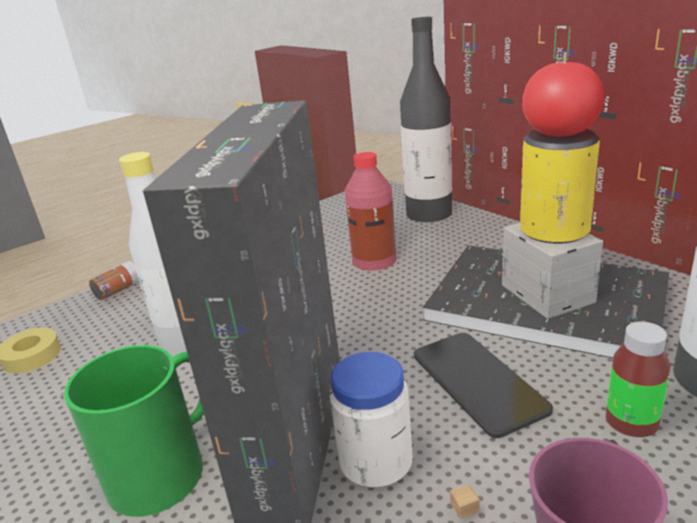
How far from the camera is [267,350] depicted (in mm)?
371

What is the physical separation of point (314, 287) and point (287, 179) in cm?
11.3

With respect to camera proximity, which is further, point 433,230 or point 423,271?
point 433,230

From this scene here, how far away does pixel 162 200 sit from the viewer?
0.330 m

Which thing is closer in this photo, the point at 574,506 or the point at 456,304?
the point at 574,506

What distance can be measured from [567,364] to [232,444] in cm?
36.3

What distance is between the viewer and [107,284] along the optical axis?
0.816 meters

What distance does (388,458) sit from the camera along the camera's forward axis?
1.564 feet

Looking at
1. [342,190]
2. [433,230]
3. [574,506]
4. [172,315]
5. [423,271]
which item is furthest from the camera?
[342,190]

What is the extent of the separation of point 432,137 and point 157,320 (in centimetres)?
47.4

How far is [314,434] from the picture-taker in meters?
0.489

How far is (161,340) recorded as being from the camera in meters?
0.686

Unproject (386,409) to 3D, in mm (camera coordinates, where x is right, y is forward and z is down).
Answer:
(29, 458, 114)

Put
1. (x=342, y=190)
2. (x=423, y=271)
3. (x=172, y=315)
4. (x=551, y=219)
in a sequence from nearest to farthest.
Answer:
(x=551, y=219), (x=172, y=315), (x=423, y=271), (x=342, y=190)

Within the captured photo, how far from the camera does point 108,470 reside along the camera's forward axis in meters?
0.470

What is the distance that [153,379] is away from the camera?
52.9cm

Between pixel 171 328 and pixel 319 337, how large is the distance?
0.773ft

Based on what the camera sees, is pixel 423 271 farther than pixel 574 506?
Yes

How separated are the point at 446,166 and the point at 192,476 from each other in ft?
1.955

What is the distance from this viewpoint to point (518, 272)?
681mm

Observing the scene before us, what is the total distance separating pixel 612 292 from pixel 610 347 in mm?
101

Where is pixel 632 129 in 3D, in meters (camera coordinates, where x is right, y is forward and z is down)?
(0.443, 0.928, -0.206)

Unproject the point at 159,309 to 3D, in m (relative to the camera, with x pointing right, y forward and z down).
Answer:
(-0.211, 0.661, 0.053)
